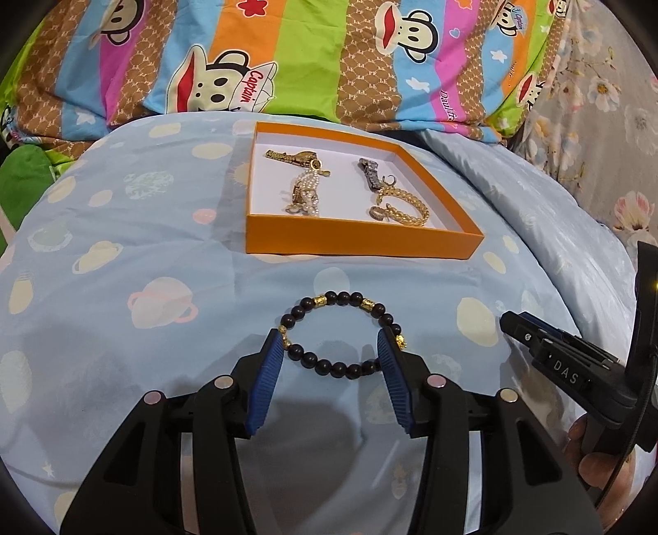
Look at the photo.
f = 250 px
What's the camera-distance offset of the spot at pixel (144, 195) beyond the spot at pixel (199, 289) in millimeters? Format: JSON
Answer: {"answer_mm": 42}
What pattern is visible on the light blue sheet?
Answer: The light blue sheet is printed with planets, stars and rounded spots in pale colours.
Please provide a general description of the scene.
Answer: A dark beaded bracelet with gold-coloured accents lies on a light blue bedsheet, between the two black jaws of a gripper. Behind it is an open orange box with a white interior holding several pieces of jewellery, and colourful bedding lies at the back. On the right, a hand holds another black device.
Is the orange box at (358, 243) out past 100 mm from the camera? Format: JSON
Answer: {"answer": true}
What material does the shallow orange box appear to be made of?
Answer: The shallow orange box appears to be made of cardboard.
